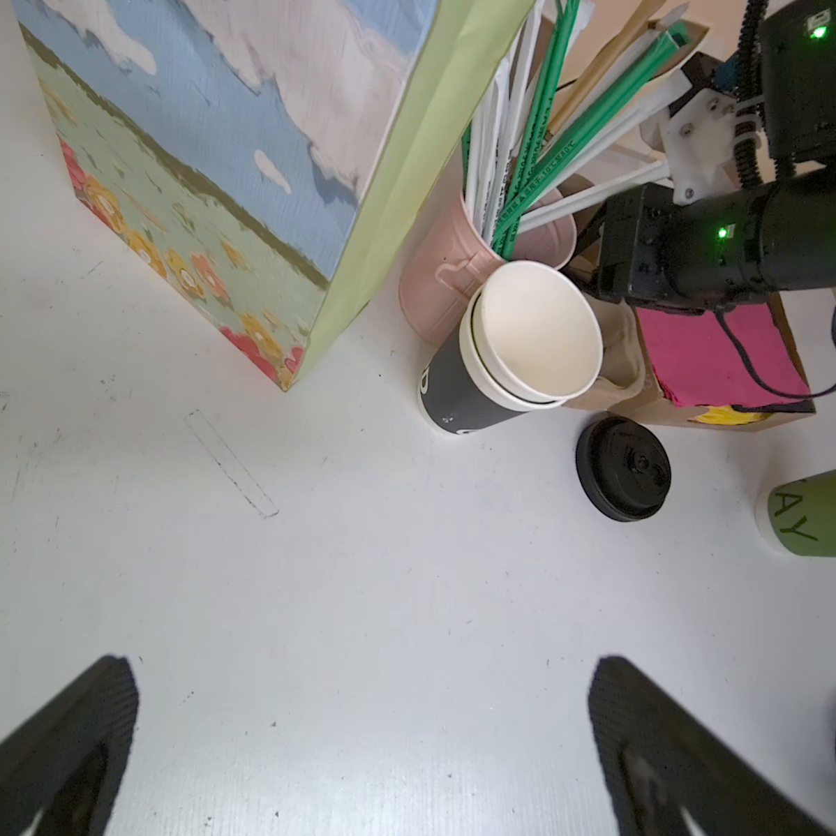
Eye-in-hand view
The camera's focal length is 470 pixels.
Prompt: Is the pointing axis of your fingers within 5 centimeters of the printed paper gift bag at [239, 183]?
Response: No

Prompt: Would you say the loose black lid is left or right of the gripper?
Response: right

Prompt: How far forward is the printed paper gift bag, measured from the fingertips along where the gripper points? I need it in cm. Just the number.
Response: 18.1

